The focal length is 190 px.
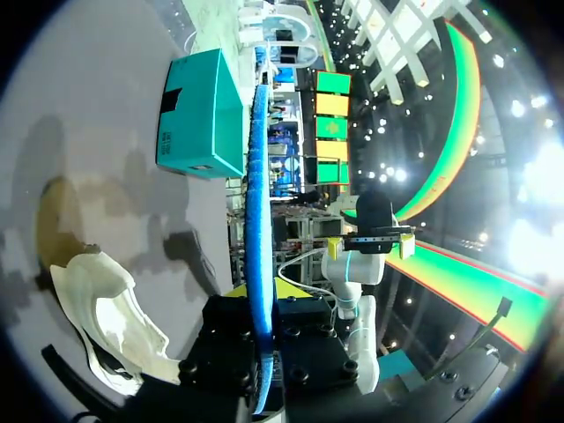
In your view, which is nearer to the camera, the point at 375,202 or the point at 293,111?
the point at 375,202

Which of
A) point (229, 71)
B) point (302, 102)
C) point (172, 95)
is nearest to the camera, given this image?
point (172, 95)

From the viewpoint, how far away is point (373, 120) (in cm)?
510.0

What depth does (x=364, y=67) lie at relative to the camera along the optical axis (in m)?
4.35

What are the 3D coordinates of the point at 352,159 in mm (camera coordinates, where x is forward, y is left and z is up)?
(6211, -2759, 1890)

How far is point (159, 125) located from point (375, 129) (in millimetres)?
6368

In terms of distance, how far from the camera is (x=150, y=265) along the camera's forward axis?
30.8cm

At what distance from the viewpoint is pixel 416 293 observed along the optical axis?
3.38 m

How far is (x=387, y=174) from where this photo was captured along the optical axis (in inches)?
188.22

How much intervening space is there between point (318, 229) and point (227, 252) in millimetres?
1722

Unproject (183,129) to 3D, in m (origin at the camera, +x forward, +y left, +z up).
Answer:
(0.333, 0.195, 0.171)

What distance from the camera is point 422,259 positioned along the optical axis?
3.17 meters

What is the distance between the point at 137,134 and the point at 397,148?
565.6cm

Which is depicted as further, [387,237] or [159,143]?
[159,143]

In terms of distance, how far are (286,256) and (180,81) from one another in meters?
2.41

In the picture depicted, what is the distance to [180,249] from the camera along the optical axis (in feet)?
1.47

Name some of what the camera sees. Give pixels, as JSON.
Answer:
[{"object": "insole", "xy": [259, 193]}, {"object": "sneaker", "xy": [98, 309]}]

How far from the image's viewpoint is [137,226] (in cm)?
28.1
